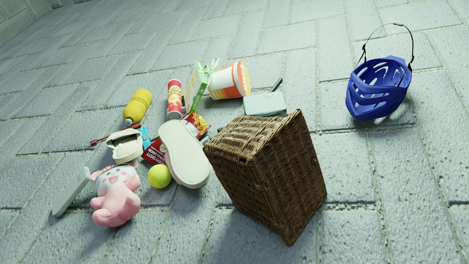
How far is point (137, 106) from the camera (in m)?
1.20
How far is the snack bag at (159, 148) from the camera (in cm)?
103.6
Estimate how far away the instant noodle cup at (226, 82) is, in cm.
116.6
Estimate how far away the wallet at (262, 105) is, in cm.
105.2
